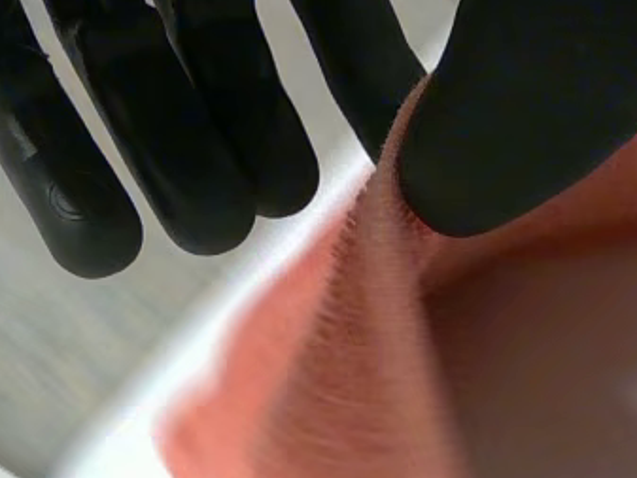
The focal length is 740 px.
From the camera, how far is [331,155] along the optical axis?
25.58 inches

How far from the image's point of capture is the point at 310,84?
0.63 metres

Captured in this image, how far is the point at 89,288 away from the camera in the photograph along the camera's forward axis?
614 mm

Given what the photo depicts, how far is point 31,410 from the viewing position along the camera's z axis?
0.62 meters

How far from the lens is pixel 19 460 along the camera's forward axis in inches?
24.60

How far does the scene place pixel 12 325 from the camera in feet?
1.99

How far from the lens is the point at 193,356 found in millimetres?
574

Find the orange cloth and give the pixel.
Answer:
(344,446)
